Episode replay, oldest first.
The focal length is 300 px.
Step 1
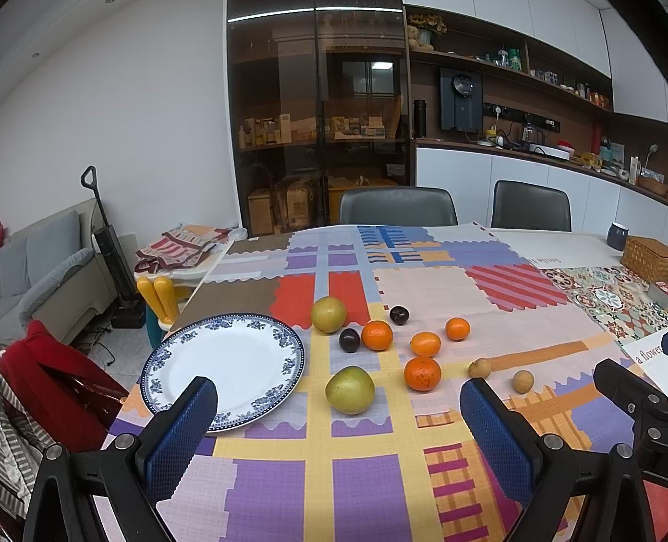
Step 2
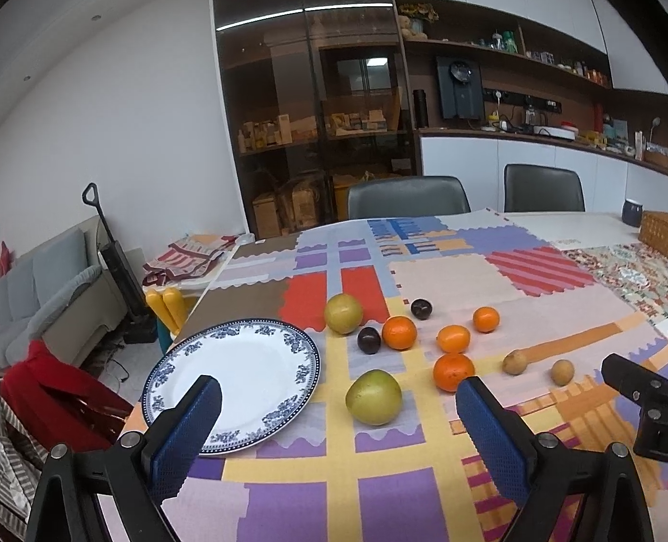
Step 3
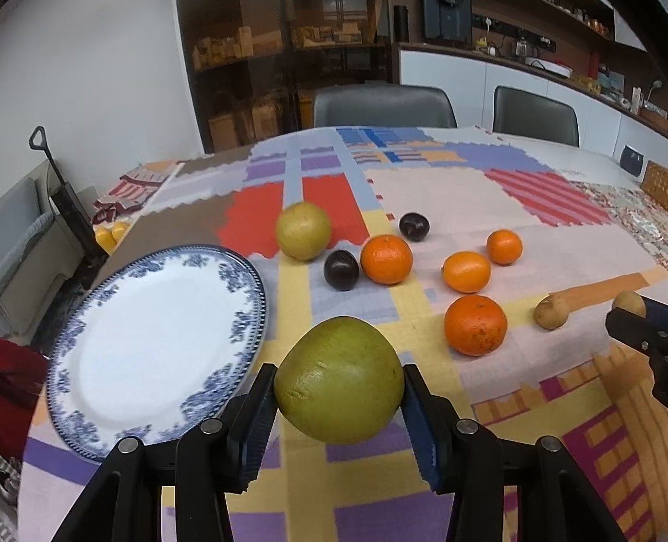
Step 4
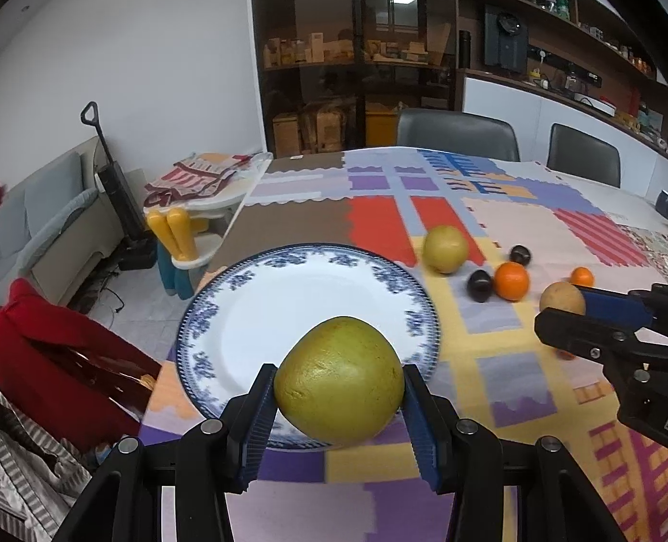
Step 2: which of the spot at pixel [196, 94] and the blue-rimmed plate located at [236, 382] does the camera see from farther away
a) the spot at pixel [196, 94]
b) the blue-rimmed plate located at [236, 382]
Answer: a)
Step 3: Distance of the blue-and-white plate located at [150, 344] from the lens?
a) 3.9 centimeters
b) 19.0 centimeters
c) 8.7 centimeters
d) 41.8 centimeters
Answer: b)
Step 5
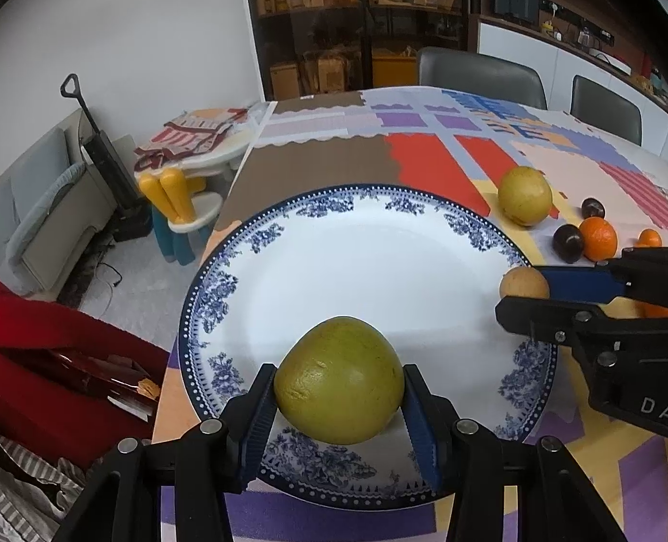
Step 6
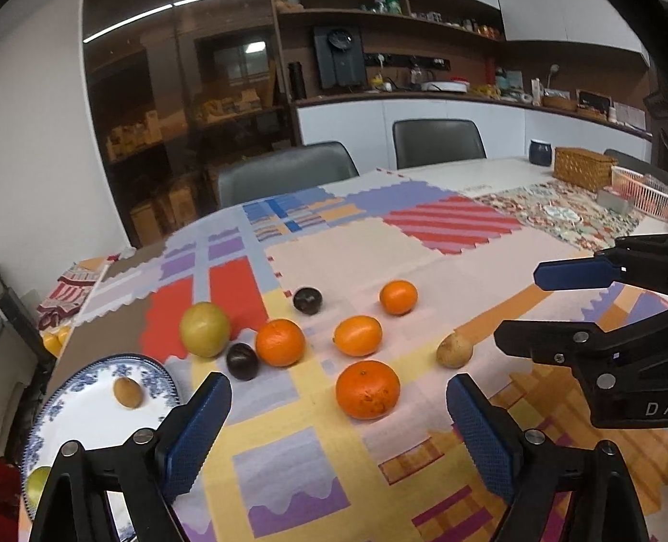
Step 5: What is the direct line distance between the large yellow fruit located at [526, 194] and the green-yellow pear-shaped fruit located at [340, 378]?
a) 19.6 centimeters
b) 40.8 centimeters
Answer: a)
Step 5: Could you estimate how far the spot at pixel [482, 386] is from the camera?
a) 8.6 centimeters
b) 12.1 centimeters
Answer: b)
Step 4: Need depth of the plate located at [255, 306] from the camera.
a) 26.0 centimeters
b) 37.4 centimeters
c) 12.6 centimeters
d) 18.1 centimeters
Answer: a)
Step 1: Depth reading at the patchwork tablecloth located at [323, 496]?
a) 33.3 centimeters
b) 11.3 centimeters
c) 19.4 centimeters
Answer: c)
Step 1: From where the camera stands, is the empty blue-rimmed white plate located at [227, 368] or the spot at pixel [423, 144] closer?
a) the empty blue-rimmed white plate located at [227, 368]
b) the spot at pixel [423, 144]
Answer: a)
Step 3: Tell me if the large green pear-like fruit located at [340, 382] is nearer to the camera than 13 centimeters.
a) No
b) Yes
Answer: b)
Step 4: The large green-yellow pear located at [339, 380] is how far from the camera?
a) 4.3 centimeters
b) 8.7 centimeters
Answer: b)
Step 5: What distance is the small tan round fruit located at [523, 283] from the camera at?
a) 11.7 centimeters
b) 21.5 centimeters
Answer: a)
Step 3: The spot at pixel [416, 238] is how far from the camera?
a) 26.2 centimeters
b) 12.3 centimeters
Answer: a)
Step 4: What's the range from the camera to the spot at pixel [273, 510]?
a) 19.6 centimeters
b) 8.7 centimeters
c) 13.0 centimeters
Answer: c)
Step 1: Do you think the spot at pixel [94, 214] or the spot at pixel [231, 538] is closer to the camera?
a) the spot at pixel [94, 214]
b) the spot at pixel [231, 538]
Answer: b)
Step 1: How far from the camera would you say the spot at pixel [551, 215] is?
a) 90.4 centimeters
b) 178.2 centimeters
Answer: a)
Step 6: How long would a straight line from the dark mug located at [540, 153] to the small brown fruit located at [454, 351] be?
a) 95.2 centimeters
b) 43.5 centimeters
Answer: a)
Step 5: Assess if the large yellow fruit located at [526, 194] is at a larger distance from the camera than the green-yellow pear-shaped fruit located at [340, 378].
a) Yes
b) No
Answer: a)
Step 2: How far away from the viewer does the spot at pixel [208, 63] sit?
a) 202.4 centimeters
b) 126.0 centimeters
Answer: b)
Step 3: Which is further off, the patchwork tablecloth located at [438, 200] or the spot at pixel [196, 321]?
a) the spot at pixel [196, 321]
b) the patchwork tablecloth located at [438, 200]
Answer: b)
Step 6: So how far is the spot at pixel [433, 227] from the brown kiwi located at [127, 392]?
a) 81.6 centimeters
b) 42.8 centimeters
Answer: b)
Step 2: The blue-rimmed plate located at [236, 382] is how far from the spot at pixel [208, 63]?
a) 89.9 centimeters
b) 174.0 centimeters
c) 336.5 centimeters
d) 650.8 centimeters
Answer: b)
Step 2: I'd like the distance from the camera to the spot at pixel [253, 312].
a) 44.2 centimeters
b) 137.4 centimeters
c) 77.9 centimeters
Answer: a)
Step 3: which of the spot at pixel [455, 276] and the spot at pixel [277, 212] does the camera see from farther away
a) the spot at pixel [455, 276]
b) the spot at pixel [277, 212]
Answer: b)
